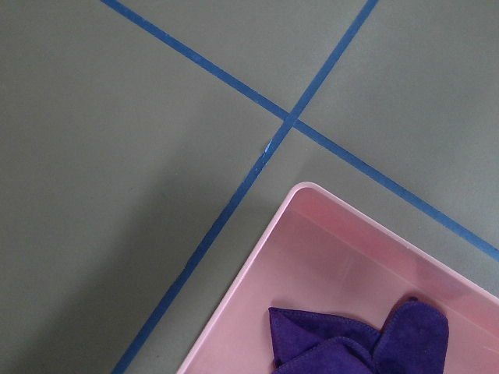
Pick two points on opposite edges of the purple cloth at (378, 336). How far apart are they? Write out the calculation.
True size: about 17.0 cm
Endpoints: (272, 336), (447, 336)
Apparent size = 447 - 272 = 175 px
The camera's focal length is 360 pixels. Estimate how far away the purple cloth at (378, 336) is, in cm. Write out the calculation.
Distance from the camera = focal length * true size / apparent size = 360 * 17.0 / 175 = 35.0 cm
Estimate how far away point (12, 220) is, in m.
0.356
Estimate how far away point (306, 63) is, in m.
0.391
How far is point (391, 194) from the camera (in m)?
0.375
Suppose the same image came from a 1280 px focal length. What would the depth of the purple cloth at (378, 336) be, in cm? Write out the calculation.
Distance from the camera = focal length * true size / apparent size = 1280 * 17.0 / 175 = 124.3 cm
